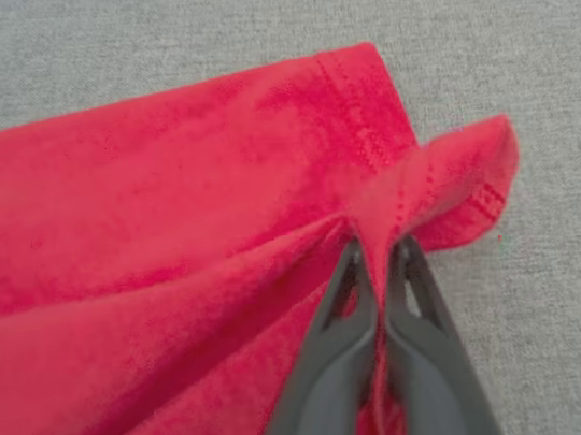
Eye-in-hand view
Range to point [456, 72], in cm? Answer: It's about 17.5 cm away.
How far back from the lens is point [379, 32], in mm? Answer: 187 mm, roughly.
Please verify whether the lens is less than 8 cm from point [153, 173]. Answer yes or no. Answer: No
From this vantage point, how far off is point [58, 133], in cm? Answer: I'd estimate 17.2 cm.
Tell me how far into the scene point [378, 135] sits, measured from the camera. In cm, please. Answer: Roughly 16.2 cm from the viewpoint.
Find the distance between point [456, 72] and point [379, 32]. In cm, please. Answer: It comes to 3.2 cm.
